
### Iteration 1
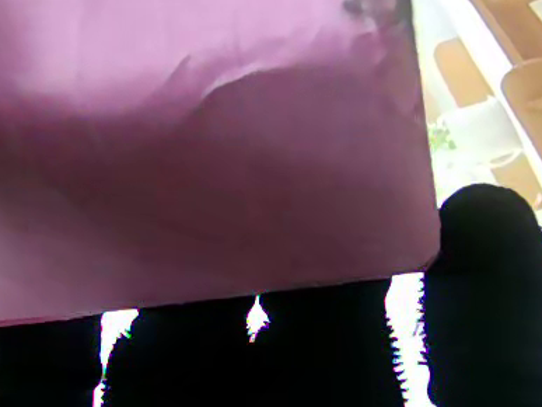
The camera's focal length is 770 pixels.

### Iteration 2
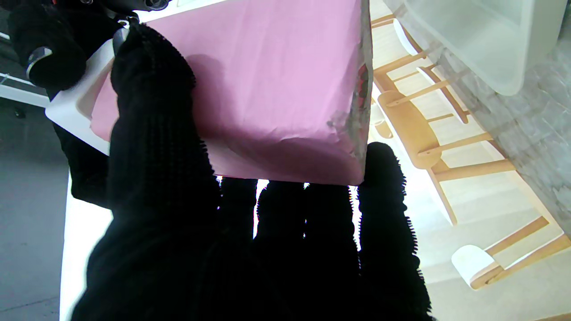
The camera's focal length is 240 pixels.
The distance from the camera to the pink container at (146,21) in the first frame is 7.7cm.
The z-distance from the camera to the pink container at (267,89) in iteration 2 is 9.1cm.
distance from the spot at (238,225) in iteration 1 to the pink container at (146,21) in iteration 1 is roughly 2.5cm
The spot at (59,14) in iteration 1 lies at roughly 8.2cm from the camera.
